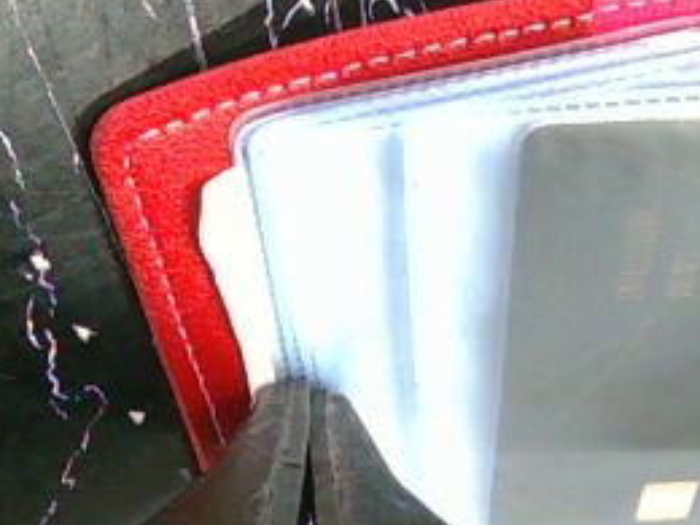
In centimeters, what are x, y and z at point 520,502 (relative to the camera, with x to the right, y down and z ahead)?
(2.6, 3.7, 16.3)

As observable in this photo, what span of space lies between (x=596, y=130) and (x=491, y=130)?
1.1 cm

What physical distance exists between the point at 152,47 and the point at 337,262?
1.33 inches

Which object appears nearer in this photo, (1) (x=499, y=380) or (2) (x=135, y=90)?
(2) (x=135, y=90)

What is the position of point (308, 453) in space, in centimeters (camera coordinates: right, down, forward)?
(-0.5, 2.1, 11.5)

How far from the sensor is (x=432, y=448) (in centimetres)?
15.3

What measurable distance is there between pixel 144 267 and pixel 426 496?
0.210ft

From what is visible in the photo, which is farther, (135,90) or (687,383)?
(687,383)

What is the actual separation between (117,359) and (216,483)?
32 millimetres

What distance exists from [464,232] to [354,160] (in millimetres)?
17

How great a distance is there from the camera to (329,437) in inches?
4.63

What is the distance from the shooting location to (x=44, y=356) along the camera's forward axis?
122 mm

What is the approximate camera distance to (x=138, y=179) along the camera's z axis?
0.115m

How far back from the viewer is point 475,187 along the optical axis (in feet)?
0.393

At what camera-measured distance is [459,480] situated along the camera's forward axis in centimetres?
15.8

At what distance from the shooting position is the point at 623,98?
0.116 m

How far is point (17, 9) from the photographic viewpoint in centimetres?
10.1

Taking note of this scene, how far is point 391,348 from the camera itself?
5.45 inches

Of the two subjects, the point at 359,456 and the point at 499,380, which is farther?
the point at 499,380

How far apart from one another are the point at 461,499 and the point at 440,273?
1.90 inches

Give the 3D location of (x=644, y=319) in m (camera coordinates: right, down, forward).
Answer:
(0.037, 0.007, 0.135)
